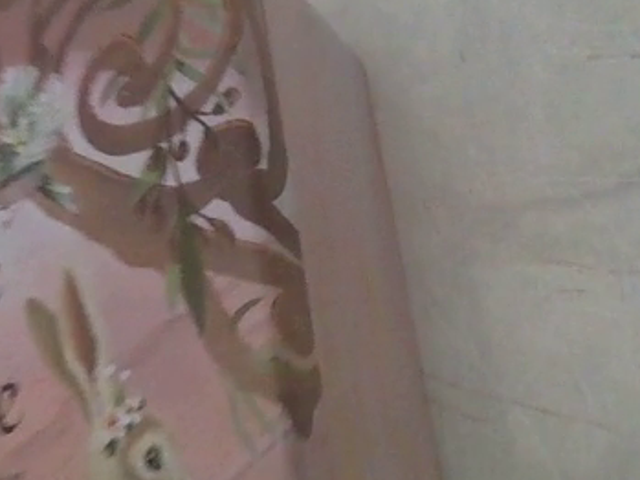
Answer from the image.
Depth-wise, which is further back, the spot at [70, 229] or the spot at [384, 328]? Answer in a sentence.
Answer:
In terms of distance to the camera, between the spot at [70, 229] and the spot at [384, 328] the larger belongs to the spot at [384, 328].
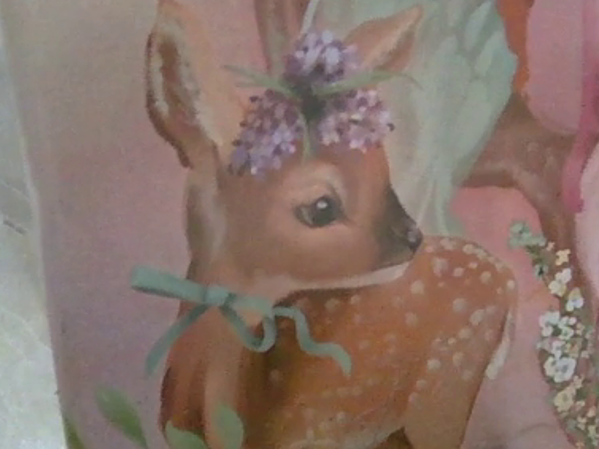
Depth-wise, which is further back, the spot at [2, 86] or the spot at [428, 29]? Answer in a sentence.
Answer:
In terms of distance to the camera, between the spot at [2, 86] and the spot at [428, 29] the larger belongs to the spot at [2, 86].
